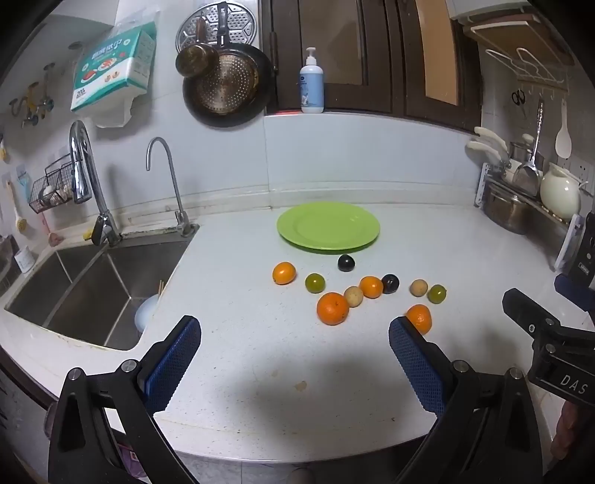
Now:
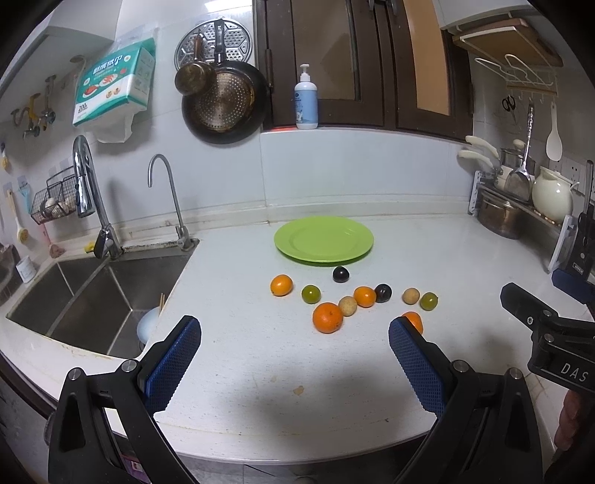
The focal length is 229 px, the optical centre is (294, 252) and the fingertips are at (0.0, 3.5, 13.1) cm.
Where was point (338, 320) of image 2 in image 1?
[343, 311]
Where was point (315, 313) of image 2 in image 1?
[319, 303]
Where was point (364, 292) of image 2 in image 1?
[371, 282]
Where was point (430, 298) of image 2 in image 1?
[438, 290]
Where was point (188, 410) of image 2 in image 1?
[184, 405]
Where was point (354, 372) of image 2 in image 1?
[359, 367]
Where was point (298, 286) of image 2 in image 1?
[302, 274]
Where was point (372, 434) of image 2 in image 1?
[375, 434]
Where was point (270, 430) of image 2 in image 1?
[270, 429]
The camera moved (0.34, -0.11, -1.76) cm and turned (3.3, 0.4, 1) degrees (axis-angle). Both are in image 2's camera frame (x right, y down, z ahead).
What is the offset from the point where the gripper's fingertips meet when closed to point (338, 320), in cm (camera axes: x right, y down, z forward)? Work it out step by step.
In image 1: (343, 311)
Lens distortion: small
Corrected for the turn = (343, 311) rotated by (-3.3, -0.4, -1) degrees = (343, 324)
Parallax in x = 343 − 338 = 5 px, too small to triangulate
Estimated depth ≈ 28.2 cm
Right of the camera ≈ 5.6 cm
Down from the camera ≈ 8.8 cm
Offset = (right, down, depth) − fingertips = (5.6, 8.8, 28.2) − (0.0, 3.5, 13.1) = (5.6, 5.3, 15.1) cm
Would closing now pinch that exact spot? no
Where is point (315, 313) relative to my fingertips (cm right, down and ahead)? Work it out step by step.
In image 1: (319, 303)
Lens distortion: small
Corrected for the turn = (319, 303) rotated by (-3.3, -0.4, -1) degrees = (319, 317)
Parallax in x = 319 − 315 = 4 px, too small to triangulate
Estimated depth ≈ 29.0 cm
Right of the camera ≈ 2.7 cm
Down from the camera ≈ 8.0 cm
Offset = (right, down, depth) − fingertips = (2.7, 8.0, 29.0) − (0.0, 3.5, 13.1) = (2.7, 4.5, 15.9) cm
Would closing now pinch that exact spot? no
